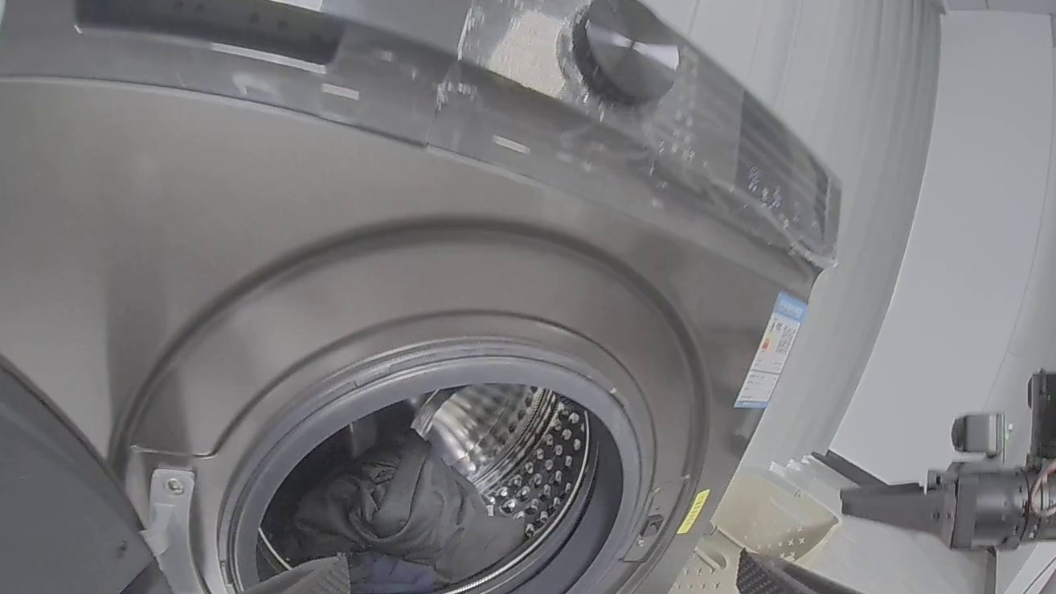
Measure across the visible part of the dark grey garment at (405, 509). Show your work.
Actual span ≈ 13.7 cm
Edges: (399, 557), (416, 433)
Span in pixels = √((416 - 399)² + (557 - 433)²) = 125 px
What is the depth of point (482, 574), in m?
0.425
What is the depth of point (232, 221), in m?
0.143
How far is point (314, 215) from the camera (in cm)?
15.8
